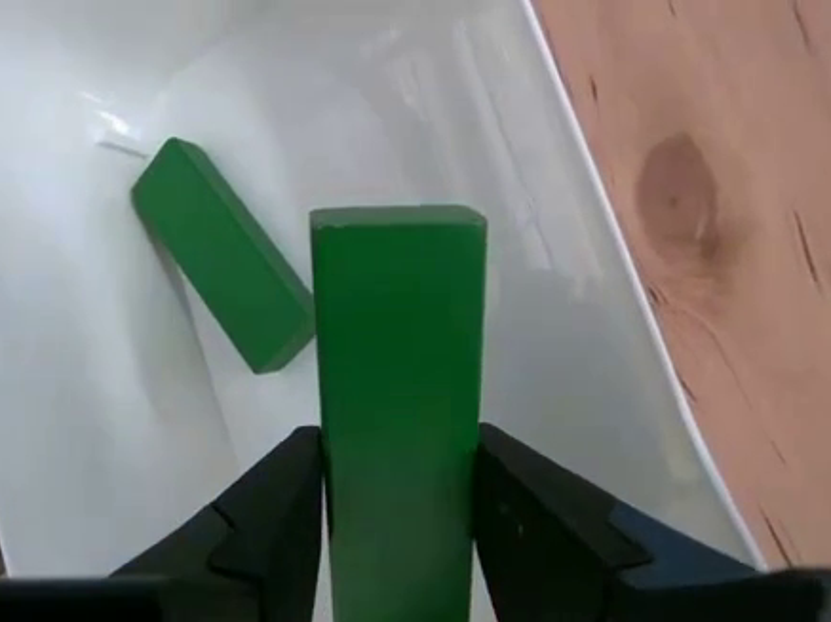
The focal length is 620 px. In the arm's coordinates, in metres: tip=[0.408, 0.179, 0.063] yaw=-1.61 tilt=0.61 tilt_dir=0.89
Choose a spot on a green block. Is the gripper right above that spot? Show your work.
Green block: at (398, 255)
Going straight down, the gripper lands at: (399, 449)
Offset right in the picture ≈ 0.009 m
Offset up in the picture ≈ 0.031 m
Picture right, in the arm's axes = (cos(yaw), sin(yaw)) = (cos(-1.61), sin(-1.61)) = (-0.039, -0.999)
Picture up, in the arm's axes = (-sin(yaw), cos(yaw)) = (0.999, -0.039)
Move = offset right · picture right + offset up · picture up = 0.009 · (-0.039, -0.999) + 0.031 · (0.999, -0.039) = (0.031, -0.010) m
Goal = tip + move = (0.408, 0.179) + (0.031, -0.010) = (0.439, 0.169) m
Length of the move = √(0.031² + (-0.010)²) = 0.033 m
Lined up (within 0.02 m)? 0.033 ≥ 0.02, so no
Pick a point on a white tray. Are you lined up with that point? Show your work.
White tray: at (352, 101)
Going straight down, the gripper lands at: (399, 449)
Offset right in the picture ≈ -0.039 m
Offset up in the picture ≈ 0.088 m
Picture right, in the arm's axes = (cos(yaw), sin(yaw)) = (cos(-1.61), sin(-1.61)) = (-0.039, -0.999)
Picture up, in the arm's axes = (-sin(yaw), cos(yaw)) = (0.999, -0.039)
Move = offset right · picture right + offset up · picture up = -0.039 · (-0.039, -0.999) + 0.088 · (0.999, -0.039) = (0.089, 0.036) m
Goal = tip + move = (0.408, 0.179) + (0.089, 0.036) = (0.497, 0.215) m
Length of the move = √(0.089² + 0.036²) = 0.096 m
Lined up (within 0.02 m)? 0.096 ≥ 0.02, so no
